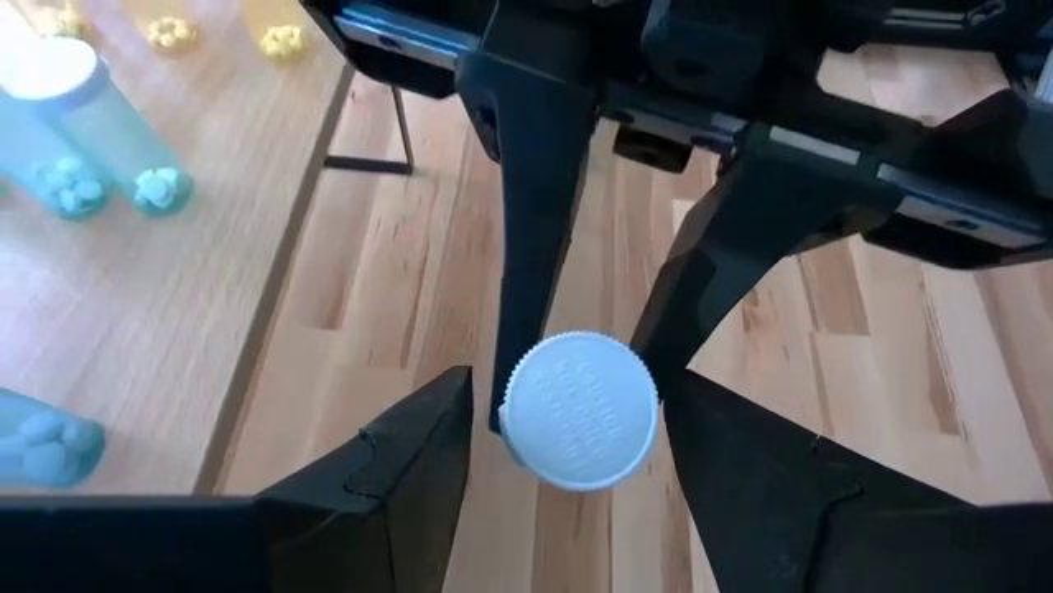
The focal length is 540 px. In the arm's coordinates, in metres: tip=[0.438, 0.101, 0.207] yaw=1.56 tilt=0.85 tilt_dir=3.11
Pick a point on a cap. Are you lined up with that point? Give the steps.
Cap: at (579, 409)
Going straight down, the gripper lands at: (579, 393)
Offset right in the image ≈ -0.002 m
Offset up in the image ≈ -0.009 m
Image right, in the arm's axes = (cos(yaw), sin(yaw)) = (cos(1.56), sin(1.56)) = (0.011, 1.000)
Image up, in the arm's axes = (-sin(yaw), cos(yaw)) = (-1.000, 0.011)
Move = offset right × image right + offset up × image up = -0.002 × (0.011, 1.000) + (-0.009) × (-1.000, 0.011) = (0.009, -0.002) m
New position = tip + move = (0.438, 0.101) + (0.009, -0.002) = (0.447, 0.099) m
Distance to move = √(0.009² + (-0.002)²) = 0.009 m
Lined up (within 0.02 m)? 0.009 < 0.02, so yes
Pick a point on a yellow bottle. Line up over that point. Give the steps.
Yellow bottle: at (287, 40)
Going straight down, the gripper lands at: (579, 393)
Offset right in the image ≈ -0.123 m
Offset up in the image ≈ 0.190 m
Image right, in the arm's axes = (cos(yaw), sin(yaw)) = (cos(1.56), sin(1.56)) = (0.011, 1.000)
Image up, in the arm's axes = (-sin(yaw), cos(yaw)) = (-1.000, 0.011)
Move = offset right × image right + offset up × image up = -0.123 × (0.011, 1.000) + 0.190 × (-1.000, 0.011) = (-0.191, -0.121) m
New position = tip + move = (0.438, 0.101) + (-0.191, -0.121) = (0.247, -0.020) m
Distance to move = √((-0.191)² + (-0.121)²) = 0.226 m
Lined up to begin with (within 0.02 m)? 0.226 ≥ 0.02, so no
